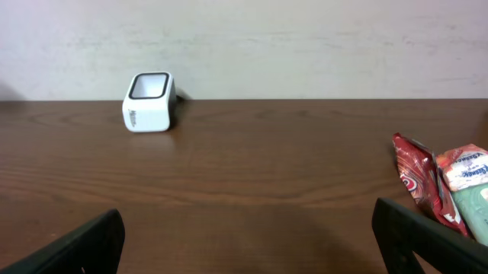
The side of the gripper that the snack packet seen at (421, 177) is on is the right.
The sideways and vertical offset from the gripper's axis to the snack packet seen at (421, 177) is 24.1 cm to the right and 11.8 cm down.
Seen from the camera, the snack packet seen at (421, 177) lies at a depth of 33.1 cm.
